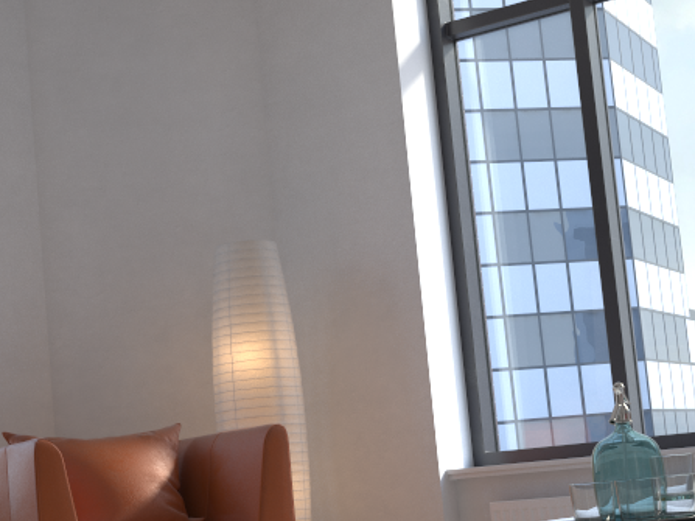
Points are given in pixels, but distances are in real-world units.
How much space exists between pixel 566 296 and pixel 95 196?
1.99 meters

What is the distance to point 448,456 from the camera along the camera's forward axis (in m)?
5.52

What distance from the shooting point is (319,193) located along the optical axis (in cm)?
581

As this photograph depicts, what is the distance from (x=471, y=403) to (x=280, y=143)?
1366mm

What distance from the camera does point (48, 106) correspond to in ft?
18.8

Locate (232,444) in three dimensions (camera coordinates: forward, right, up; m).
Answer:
(4.68, -0.39, -0.63)

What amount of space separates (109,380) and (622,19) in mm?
2547

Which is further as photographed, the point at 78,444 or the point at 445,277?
the point at 445,277

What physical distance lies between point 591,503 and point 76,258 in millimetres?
3624

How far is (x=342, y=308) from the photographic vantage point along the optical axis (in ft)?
18.7

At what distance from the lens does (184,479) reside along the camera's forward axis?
494cm

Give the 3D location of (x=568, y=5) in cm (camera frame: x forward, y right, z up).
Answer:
(582, 90, 104)

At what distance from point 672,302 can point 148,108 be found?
229cm

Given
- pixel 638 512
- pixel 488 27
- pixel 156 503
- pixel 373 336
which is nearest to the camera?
pixel 638 512

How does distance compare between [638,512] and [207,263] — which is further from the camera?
[207,263]

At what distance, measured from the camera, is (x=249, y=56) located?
6.01 m

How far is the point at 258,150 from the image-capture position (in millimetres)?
5942

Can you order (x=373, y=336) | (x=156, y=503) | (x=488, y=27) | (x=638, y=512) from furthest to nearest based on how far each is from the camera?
1. (x=488, y=27)
2. (x=373, y=336)
3. (x=156, y=503)
4. (x=638, y=512)

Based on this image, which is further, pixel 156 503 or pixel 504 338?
pixel 504 338

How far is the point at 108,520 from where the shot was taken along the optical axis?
175 inches

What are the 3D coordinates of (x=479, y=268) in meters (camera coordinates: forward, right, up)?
(5.93, 0.56, -0.04)

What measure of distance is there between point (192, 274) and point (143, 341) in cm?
35

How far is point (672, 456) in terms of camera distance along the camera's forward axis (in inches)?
96.8
